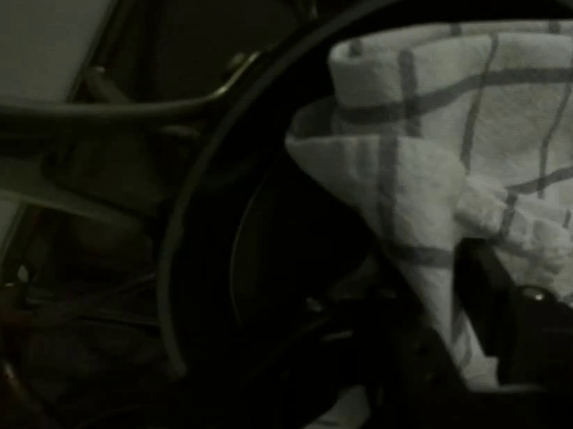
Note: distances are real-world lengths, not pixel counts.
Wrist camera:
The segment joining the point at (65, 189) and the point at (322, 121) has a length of 0.071 m.
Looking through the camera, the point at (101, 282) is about 0.265 m away.
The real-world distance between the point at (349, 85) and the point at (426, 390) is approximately 0.083 m.
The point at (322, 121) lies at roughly 0.152 m from the camera.
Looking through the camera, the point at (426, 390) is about 0.083 m away.
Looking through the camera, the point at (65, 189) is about 0.124 m away.
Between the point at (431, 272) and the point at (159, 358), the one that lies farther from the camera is the point at (159, 358).
